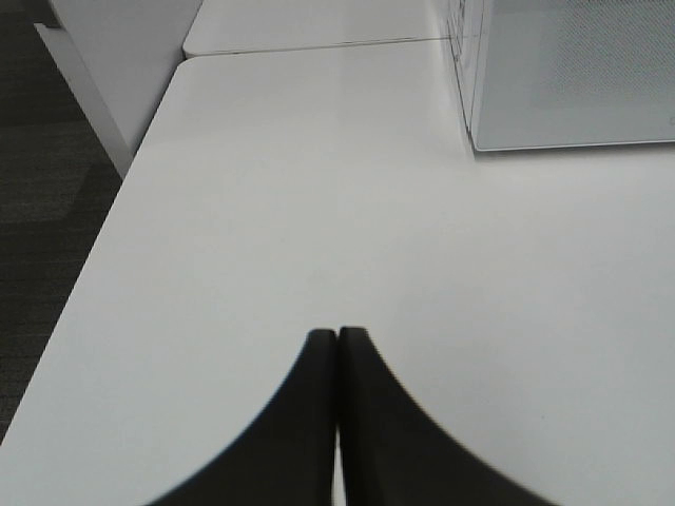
closer to camera: point x=552, y=66 or point x=229, y=156?
Answer: point x=552, y=66
Tell me how far into the scene point x=27, y=392 sits, measured from the camera.
Answer: around 15.9 inches
What distance separates point x=139, y=407 from the camera?
Answer: around 15.2 inches
How far away from the viewer does point x=644, y=50 sit?
Answer: around 16.6 inches
